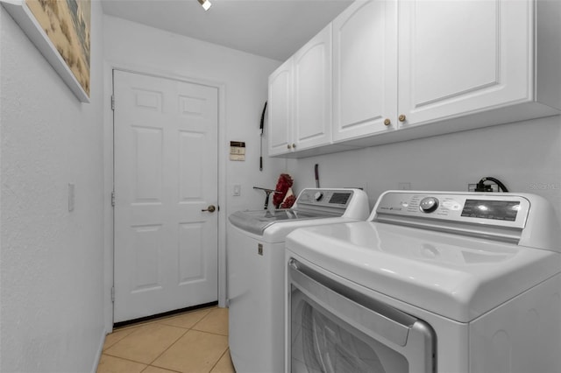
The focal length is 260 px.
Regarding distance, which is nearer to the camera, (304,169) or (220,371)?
(220,371)

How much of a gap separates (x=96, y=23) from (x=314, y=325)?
226 centimetres

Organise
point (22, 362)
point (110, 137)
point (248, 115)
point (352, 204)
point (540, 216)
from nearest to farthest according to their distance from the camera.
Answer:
point (22, 362), point (540, 216), point (352, 204), point (110, 137), point (248, 115)

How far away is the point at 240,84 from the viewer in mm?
2662

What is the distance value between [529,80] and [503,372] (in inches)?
32.2

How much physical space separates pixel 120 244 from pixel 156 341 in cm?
81

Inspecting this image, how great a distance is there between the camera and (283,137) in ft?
7.00

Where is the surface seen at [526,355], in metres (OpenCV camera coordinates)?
(0.59, 0.41, 0.63)

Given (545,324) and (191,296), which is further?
(191,296)

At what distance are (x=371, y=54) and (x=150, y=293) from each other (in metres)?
2.43

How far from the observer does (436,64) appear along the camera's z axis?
105 centimetres

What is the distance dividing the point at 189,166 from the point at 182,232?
604 millimetres

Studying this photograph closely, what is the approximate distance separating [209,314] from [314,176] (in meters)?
1.56

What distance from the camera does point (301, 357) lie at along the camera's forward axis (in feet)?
3.29

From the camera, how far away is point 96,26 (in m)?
1.77

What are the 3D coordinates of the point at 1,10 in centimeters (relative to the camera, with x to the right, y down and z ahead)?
(-58, -37, 54)

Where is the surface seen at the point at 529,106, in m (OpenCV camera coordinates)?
(0.85, -0.27, 0.89)

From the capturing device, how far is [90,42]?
1.51 m

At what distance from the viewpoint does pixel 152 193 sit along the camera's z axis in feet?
7.46

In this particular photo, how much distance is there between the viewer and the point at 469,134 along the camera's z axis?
1244 millimetres

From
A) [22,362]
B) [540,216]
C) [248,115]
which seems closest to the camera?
[22,362]

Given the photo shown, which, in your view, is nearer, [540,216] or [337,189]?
[540,216]

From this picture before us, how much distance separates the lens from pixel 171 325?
7.14 ft
